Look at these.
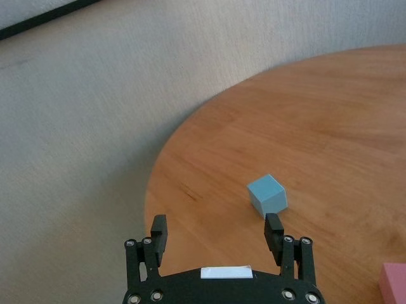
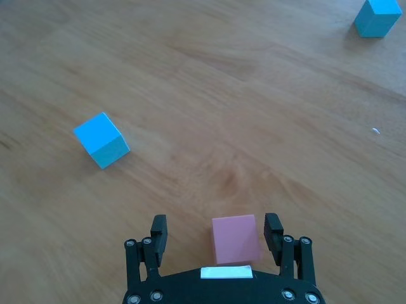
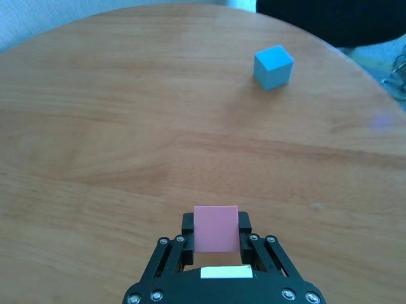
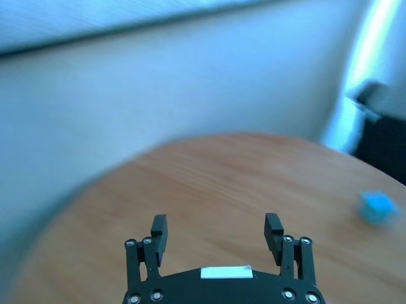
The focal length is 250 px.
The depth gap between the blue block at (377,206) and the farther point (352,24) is 60.8 cm.
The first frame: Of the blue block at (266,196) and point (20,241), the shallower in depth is the blue block at (266,196).
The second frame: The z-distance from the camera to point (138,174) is 22.2 cm.
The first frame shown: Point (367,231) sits 22.9 cm from the camera.
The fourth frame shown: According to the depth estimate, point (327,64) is 94.9 cm from the camera.
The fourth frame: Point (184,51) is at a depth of 50.0 cm.
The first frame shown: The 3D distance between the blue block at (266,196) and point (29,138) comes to 43.6 cm.
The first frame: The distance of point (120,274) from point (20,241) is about 28.0 cm.
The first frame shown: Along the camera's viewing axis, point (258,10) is 50.6 cm out.
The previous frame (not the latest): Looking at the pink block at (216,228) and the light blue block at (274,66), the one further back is the light blue block.
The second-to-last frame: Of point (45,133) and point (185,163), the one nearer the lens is point (185,163).
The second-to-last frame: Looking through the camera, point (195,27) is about 34.9 cm away.
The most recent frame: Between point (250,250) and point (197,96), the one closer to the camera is point (250,250).
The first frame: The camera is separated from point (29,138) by 45.3 cm.
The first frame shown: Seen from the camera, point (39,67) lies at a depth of 40.8 cm.
